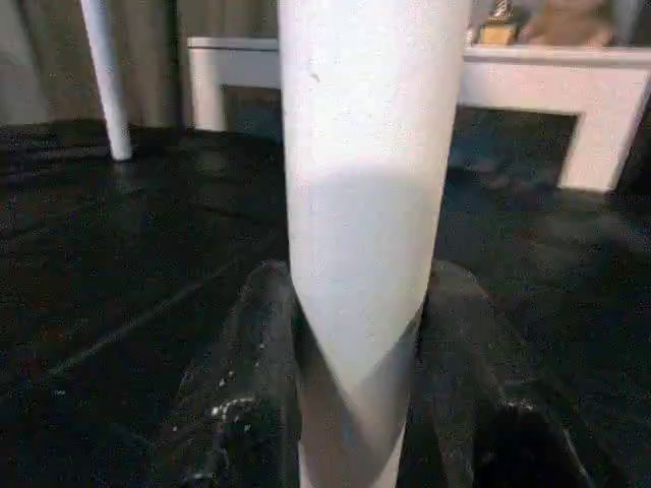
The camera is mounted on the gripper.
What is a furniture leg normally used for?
It holds a piece of furniture up off the floor.
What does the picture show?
A close view of a white, tapered leg between dark gripper fingers, with a dark floor, another white leg and a low white piece of furniture behind.
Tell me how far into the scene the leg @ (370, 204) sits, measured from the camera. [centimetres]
7.9
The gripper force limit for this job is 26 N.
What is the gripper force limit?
26 N
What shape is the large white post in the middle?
Cylindrical
